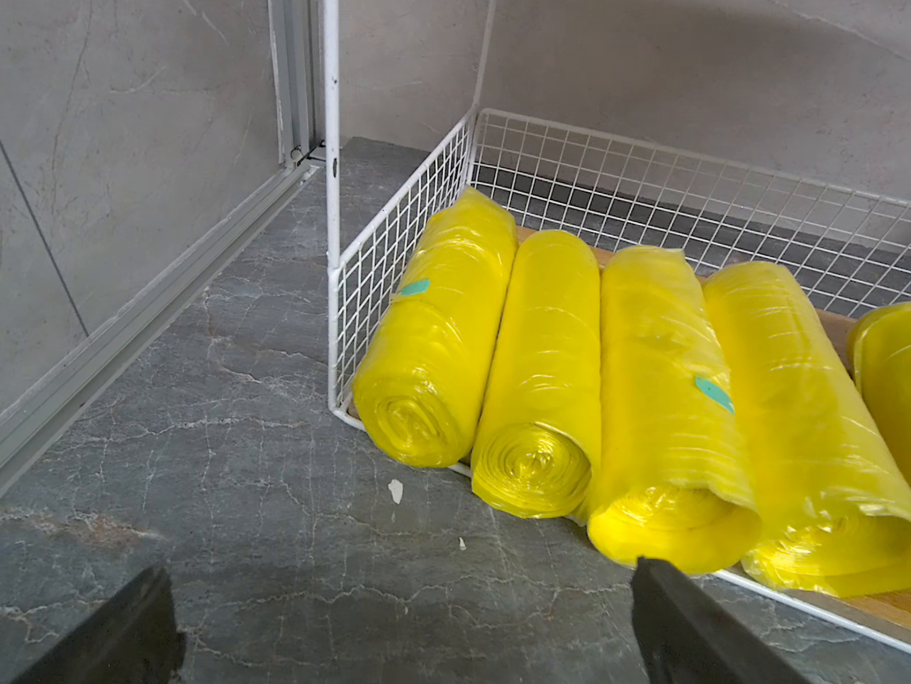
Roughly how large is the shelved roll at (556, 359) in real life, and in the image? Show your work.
True span: about 13.6 cm
Edges: (523, 516), (582, 242)
Span in the image = sqrt((582 - 523)^2 + (516 - 242)^2) = 280 px
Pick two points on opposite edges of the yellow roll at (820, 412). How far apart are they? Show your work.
True span: about 12.1 cm
Edges: (803, 292), (846, 596)
Span in the image = sqrt((846 - 803)^2 + (596 - 292)^2) = 307 px
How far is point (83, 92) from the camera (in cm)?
27.7
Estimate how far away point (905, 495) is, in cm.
15.0
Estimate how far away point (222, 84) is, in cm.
39.3
